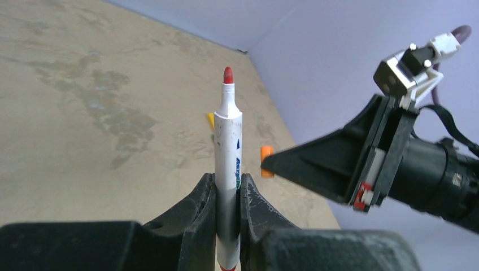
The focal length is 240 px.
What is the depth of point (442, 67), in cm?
59.1
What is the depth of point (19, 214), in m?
0.227
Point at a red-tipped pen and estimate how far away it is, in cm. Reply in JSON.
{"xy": [228, 135], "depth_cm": 10.5}
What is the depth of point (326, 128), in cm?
75.8
